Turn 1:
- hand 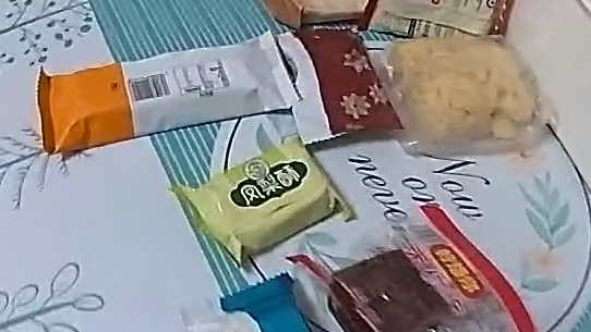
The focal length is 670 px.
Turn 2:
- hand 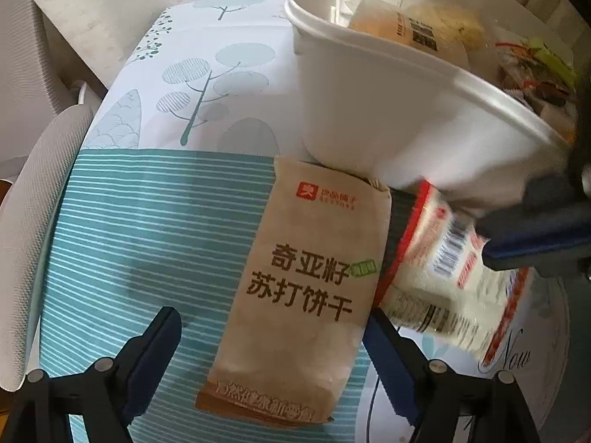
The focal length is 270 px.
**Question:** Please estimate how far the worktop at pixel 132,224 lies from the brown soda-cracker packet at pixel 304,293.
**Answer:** It's about 91 millimeters.

